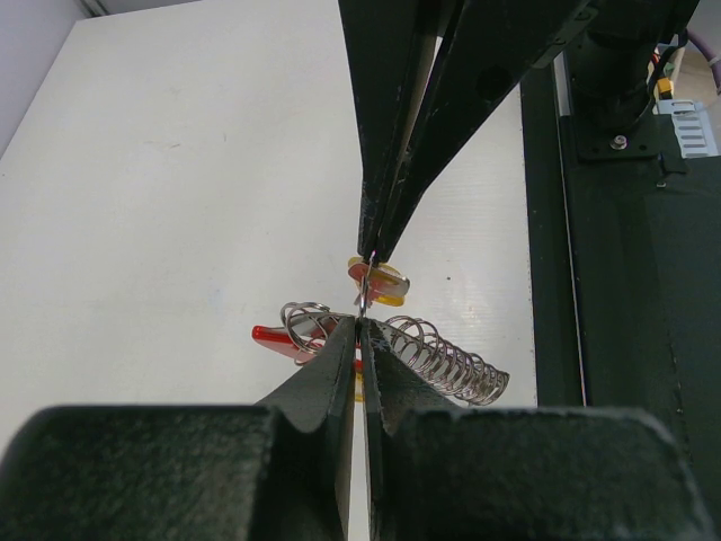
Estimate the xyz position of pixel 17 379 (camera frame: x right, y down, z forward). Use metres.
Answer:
(-0.358, 0.105, 0.453)

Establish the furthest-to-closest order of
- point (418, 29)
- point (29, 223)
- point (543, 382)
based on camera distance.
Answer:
point (29, 223) > point (543, 382) > point (418, 29)

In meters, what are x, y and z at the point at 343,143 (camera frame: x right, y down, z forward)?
(-0.022, -0.150, 0.496)

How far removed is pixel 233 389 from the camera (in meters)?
0.399

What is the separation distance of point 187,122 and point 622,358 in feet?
1.812

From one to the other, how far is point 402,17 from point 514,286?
32.4cm

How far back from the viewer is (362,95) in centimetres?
11.2

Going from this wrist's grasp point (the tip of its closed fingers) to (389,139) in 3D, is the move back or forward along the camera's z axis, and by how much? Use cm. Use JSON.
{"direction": "back", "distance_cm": 3.0}

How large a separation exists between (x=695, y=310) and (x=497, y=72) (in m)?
0.344

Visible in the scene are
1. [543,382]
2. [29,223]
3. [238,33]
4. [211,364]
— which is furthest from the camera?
[238,33]

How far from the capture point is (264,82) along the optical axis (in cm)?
56.9

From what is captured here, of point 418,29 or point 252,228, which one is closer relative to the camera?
point 418,29

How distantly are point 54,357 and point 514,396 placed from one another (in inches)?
17.87

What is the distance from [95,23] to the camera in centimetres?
71.7

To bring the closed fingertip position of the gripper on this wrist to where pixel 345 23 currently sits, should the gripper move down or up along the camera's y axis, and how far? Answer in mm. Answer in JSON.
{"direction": "up", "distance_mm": 75}

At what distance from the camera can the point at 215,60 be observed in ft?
1.999

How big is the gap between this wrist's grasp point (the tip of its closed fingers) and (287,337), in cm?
4.8

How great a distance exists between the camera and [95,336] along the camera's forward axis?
456 millimetres

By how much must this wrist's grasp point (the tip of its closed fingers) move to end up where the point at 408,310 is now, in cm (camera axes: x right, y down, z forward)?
(4.3, 1.2, 24.7)

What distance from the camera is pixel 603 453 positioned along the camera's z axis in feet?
0.103

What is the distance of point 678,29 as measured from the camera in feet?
1.118

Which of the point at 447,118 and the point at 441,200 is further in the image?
the point at 441,200

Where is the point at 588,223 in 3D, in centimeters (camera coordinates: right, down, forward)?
(20.2, -4.8, 39.3)

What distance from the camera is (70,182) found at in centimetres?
56.6

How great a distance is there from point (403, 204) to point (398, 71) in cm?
4.2

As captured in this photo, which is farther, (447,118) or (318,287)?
(318,287)

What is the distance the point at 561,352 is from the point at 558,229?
116 mm
